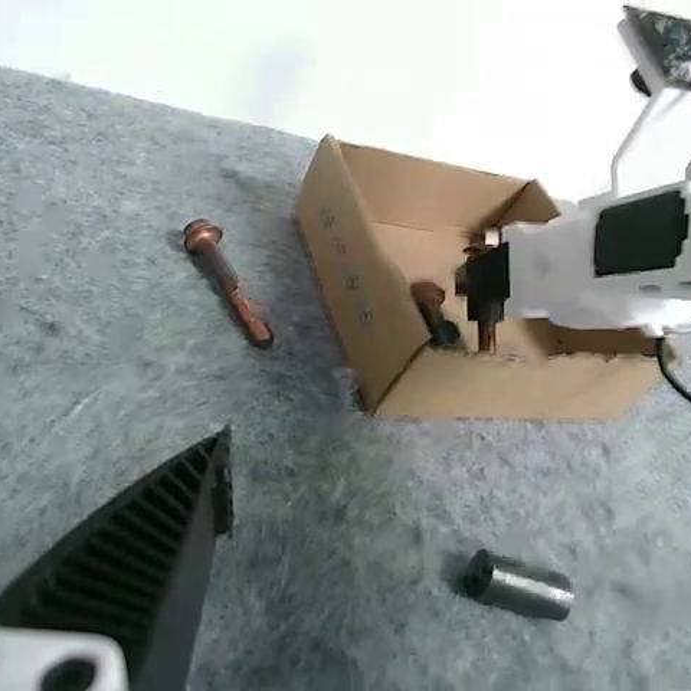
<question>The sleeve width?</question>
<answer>0.7in</answer>
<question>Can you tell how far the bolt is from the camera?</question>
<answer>12.0in</answer>
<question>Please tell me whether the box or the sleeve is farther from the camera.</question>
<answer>the box</answer>
